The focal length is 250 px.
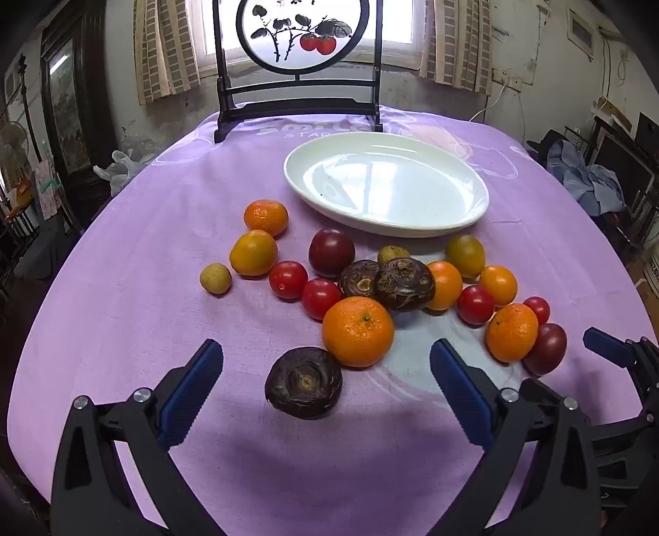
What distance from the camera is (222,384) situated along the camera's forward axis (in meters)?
0.150

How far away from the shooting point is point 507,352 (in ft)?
0.453

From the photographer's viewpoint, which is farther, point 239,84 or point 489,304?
point 239,84

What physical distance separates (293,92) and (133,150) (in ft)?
3.187

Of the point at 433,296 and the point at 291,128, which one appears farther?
the point at 291,128

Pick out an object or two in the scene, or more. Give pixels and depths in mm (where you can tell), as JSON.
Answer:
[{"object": "empty white oval plate", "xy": [474, 206]}, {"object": "dark brown water chestnut", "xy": [304, 382]}, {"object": "black framed round painted screen", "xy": [297, 62], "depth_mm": 398}, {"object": "big orange", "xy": [357, 331], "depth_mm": 141}]

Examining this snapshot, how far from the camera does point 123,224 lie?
265 millimetres

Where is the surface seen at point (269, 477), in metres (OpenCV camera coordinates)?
(-0.033, 0.121, 0.110)

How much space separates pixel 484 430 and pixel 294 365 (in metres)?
0.108

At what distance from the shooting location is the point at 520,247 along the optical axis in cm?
23.9

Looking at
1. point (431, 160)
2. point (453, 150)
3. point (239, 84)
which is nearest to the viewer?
point (431, 160)

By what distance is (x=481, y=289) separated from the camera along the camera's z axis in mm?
171

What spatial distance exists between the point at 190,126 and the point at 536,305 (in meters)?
1.446

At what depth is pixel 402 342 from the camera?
17.0cm

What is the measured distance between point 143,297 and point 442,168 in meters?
0.413

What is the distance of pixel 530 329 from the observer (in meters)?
0.132

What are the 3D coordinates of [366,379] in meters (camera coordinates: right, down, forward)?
(0.027, 0.070, 0.153)

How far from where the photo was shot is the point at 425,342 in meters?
0.169
